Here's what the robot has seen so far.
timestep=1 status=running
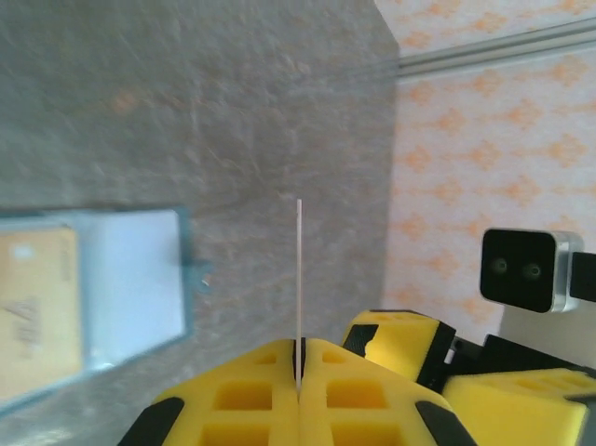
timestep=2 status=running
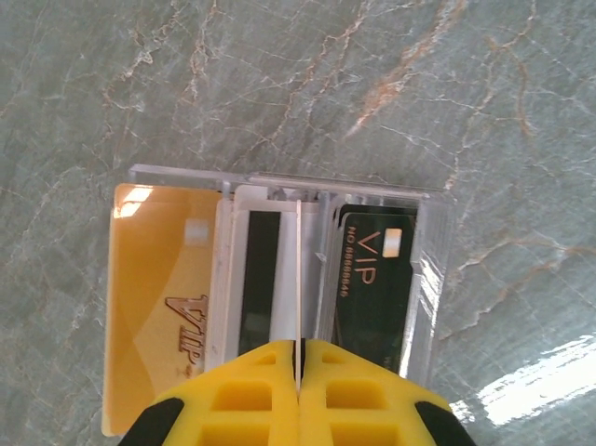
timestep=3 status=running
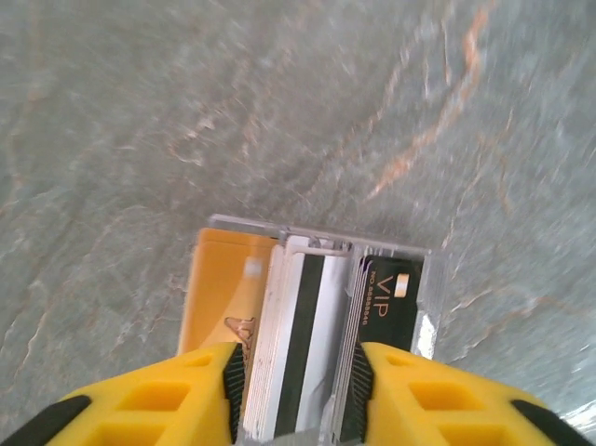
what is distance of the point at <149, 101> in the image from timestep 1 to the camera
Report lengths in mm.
approx. 257 millimetres
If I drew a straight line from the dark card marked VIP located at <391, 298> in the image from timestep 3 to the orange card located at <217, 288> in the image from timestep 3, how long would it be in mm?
approx. 82 millimetres
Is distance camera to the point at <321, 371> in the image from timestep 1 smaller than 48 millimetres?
no
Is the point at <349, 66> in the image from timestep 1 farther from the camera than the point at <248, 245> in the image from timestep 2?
yes
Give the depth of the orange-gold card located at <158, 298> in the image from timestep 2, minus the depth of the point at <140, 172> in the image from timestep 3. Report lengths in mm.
-120 millimetres
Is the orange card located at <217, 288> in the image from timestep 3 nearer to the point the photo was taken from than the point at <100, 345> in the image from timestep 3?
yes
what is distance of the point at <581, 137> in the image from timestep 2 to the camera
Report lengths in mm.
approx. 147 millimetres
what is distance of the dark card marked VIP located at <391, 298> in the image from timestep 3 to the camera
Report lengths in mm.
approx. 176 millimetres
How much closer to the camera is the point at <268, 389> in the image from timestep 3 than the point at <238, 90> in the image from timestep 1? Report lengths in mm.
172 millimetres
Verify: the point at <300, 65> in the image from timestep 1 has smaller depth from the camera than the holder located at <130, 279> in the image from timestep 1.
no
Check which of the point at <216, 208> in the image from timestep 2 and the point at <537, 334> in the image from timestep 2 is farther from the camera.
the point at <537, 334> in the image from timestep 2
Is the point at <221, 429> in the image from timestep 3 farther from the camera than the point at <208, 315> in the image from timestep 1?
no
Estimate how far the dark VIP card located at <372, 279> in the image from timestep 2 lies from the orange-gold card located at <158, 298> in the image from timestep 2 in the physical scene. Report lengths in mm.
approx. 78 millimetres
